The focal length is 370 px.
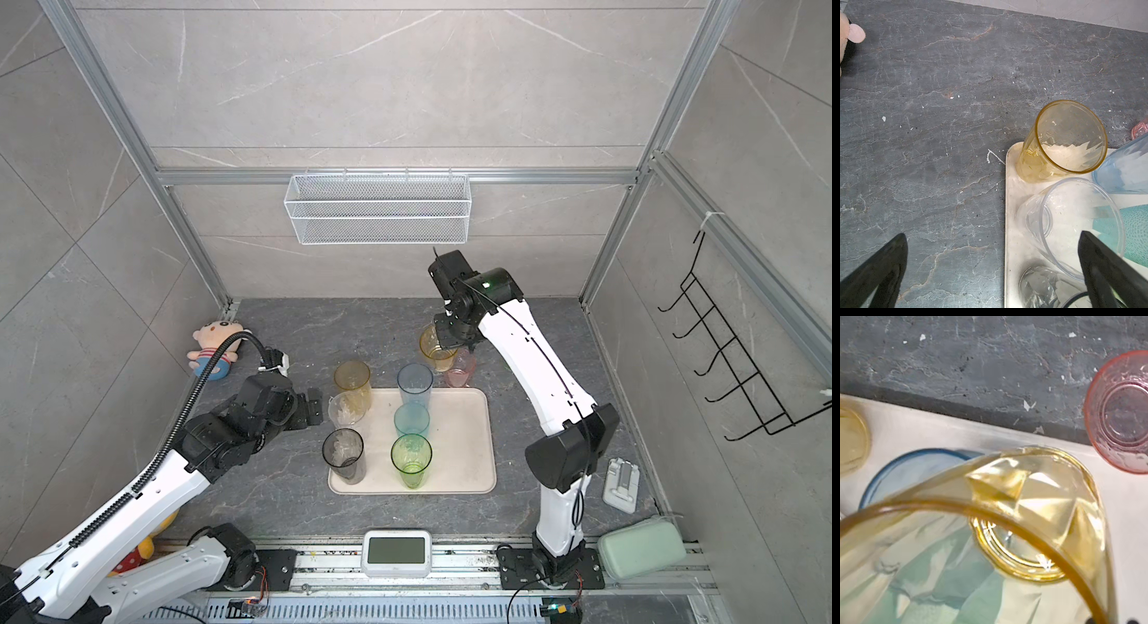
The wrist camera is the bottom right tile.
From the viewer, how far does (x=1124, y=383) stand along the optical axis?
32.5 centimetres

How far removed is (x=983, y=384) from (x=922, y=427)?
0.215ft

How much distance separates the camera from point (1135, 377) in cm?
32.2

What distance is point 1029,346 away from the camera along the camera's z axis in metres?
0.347

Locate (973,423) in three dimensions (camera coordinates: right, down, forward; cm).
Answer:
(-1.5, -4.1, 36.0)

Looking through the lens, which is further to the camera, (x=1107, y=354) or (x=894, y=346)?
(x=894, y=346)

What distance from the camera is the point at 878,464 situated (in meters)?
0.392

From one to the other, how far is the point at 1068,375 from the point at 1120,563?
174mm

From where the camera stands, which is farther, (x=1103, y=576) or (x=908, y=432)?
(x=908, y=432)

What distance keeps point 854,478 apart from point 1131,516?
0.255 m

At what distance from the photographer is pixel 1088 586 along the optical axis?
0.307 feet

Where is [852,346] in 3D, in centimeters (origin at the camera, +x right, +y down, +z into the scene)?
(-12.1, -10.8, 38.8)

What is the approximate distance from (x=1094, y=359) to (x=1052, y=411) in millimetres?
61

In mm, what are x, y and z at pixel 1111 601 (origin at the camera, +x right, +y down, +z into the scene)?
(32, 34, 101)

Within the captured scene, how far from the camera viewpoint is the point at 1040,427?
35.2cm

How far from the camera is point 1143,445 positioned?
327 mm

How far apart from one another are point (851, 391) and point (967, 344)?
0.366 ft

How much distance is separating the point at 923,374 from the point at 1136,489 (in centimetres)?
22.2

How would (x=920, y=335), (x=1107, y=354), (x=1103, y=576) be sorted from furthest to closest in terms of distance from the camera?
(x=920, y=335) → (x=1107, y=354) → (x=1103, y=576)

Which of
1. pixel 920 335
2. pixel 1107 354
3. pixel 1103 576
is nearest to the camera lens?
pixel 1103 576

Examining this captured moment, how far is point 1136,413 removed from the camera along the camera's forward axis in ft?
1.073

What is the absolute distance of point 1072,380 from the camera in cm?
34.0
